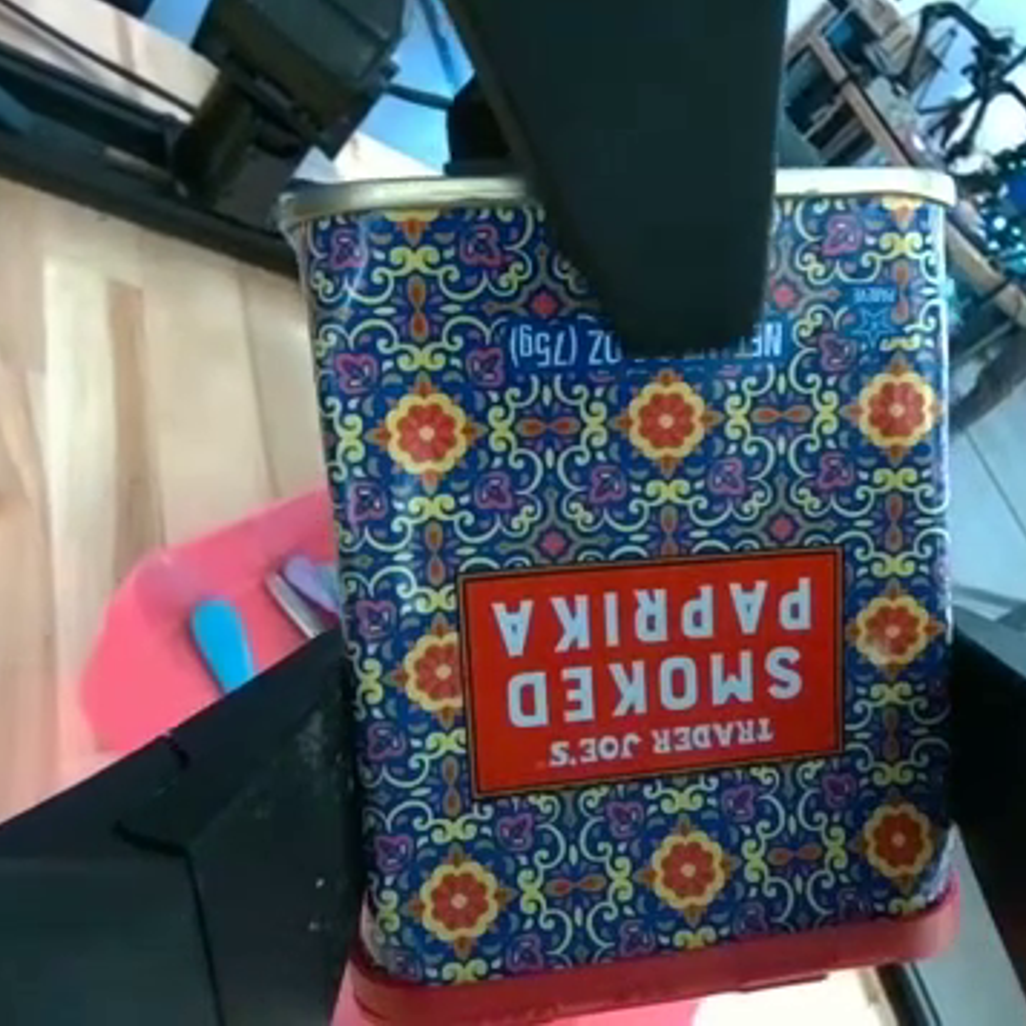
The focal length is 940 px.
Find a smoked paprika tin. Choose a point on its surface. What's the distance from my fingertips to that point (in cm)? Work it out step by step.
Where the fingertips would meet: pixel (687, 669), depth ~ 10.9 cm
Smoked paprika tin: pixel (645, 527), depth ~ 8.5 cm
Ahead = object depth - fingertip depth = 8.5 - 10.9 = -2.4 cm
Right of the fingertips ~ -0.6 cm
Down from the fingertips ~ -1.7 cm
Straight-line distance = sqrt(ahead**2 + right**2 + down**2) = sqrt((-2.4)**2 + (-0.6)**2 + (-1.7)**2) = 3.0 cm
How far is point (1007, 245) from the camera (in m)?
3.661
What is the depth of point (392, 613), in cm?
8.3
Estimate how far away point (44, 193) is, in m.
0.451
